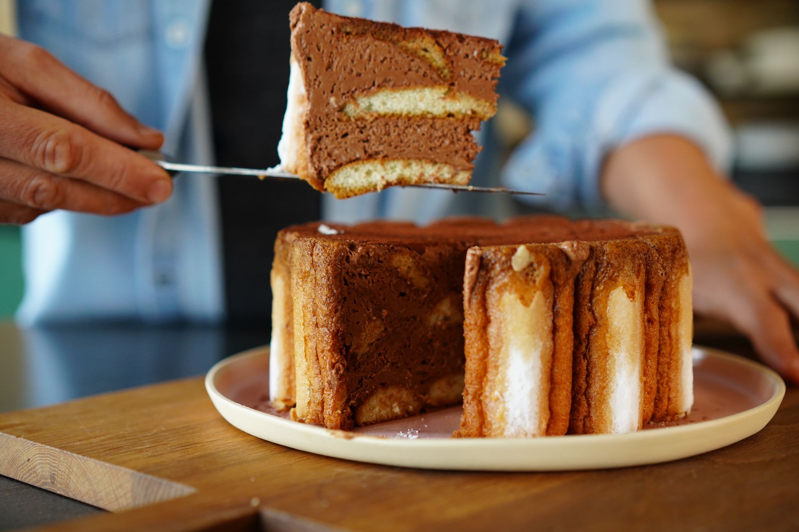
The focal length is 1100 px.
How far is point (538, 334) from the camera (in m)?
0.484
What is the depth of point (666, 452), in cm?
45.2
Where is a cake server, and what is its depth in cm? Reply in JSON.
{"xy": [289, 176], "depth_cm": 52.7}
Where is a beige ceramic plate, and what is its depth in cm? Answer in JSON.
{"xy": [433, 447], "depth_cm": 44.0}
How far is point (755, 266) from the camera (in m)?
0.673
